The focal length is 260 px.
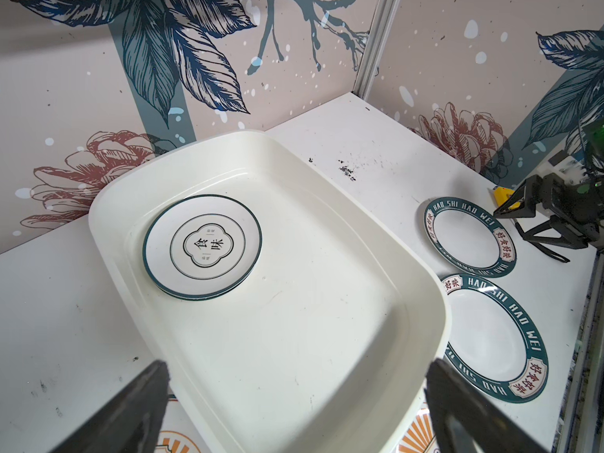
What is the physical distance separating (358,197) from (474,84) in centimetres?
40.5

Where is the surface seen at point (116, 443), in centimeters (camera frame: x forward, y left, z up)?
(6.8, 4.8, -5.2)

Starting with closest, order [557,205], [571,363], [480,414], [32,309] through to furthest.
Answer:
1. [480,414]
2. [32,309]
3. [557,205]
4. [571,363]

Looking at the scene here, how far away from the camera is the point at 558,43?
51.3 centimetres

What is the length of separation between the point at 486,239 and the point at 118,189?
0.675 meters

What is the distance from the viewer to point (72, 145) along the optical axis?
39.1 cm

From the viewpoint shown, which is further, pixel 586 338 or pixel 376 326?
pixel 586 338

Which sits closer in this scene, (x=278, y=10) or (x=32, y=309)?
(x=32, y=309)

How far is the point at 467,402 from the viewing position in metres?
0.076

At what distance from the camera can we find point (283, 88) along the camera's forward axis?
636 mm

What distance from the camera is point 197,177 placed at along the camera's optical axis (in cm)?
47.8

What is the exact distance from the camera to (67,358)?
32.9 centimetres

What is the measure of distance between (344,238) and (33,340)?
45.3 centimetres

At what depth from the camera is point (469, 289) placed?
0.473 metres

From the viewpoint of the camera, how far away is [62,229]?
1.388ft

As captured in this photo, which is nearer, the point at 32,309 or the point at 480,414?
the point at 480,414

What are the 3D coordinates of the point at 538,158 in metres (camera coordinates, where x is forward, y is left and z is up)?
(0.631, -0.555, 0.151)

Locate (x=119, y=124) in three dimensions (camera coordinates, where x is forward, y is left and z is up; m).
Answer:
(0.421, 0.299, 0.156)

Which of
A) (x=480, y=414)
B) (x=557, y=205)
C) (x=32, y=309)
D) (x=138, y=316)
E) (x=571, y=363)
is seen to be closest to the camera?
(x=480, y=414)

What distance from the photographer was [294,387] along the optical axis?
34.4 centimetres

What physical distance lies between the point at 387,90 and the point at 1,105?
842 mm

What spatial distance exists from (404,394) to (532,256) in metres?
0.445

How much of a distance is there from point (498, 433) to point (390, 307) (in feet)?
1.251
